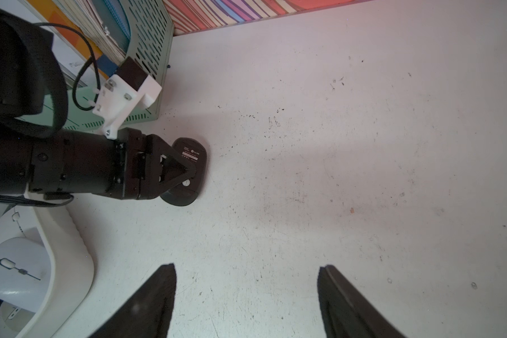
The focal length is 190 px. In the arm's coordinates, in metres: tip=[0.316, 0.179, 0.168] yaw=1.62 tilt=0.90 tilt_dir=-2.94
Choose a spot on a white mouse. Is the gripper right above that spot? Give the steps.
White mouse: pixel (31, 277)
Going straight down, the gripper lands at: (273, 266)
Gap right in the picture ≈ -0.294 m
Gap up in the picture ≈ -0.015 m
Picture right, in the arm's axes = (cos(yaw), sin(yaw)) = (cos(1.62), sin(1.62)) = (-0.049, 0.999)
Picture up, in the arm's axes = (-sin(yaw), cos(yaw)) = (-0.999, -0.049)
Move = gap right × picture right + gap up × picture up = -0.294 × (-0.049, 0.999) + (-0.015) × (-0.999, -0.049) = (0.029, -0.293) m
Goal = tip + move = (0.316, 0.179) + (0.029, -0.293) = (0.345, -0.114) m
Length of the move = √(0.029² + (-0.293)²) = 0.294 m
Lined up (within 0.02 m)? 0.294 ≥ 0.02, so no
